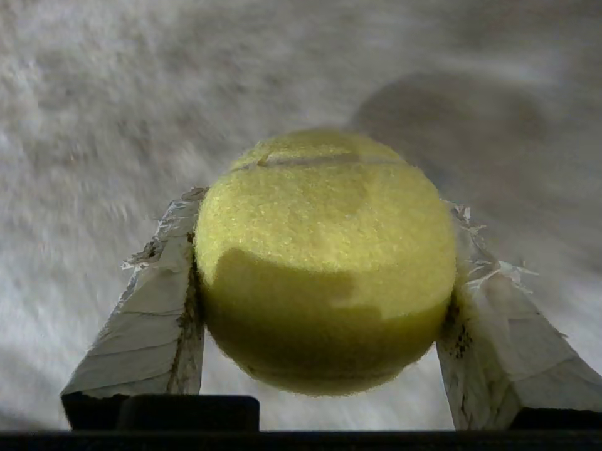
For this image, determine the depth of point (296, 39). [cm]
The depth is 14.8 centimetres.

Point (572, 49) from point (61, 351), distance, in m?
roughly 0.336 metres

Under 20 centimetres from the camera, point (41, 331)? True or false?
False

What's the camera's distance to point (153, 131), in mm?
Depth: 181 millimetres.

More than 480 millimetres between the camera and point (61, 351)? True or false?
False

